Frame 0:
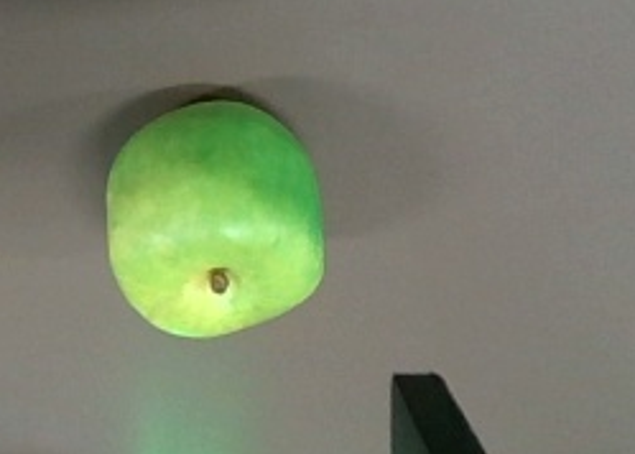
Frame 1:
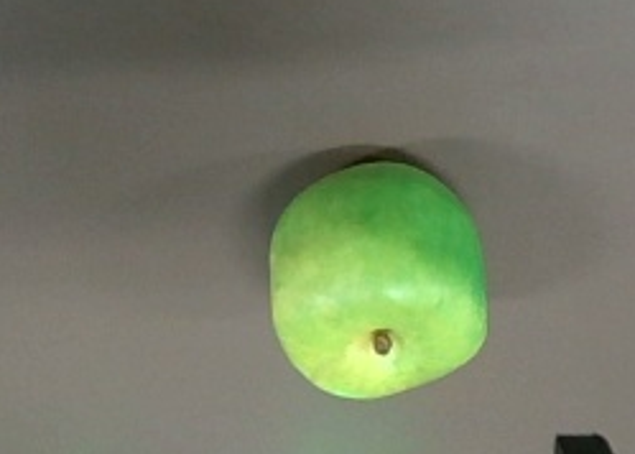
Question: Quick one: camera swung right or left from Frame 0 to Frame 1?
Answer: left

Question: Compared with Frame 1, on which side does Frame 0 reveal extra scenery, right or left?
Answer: right

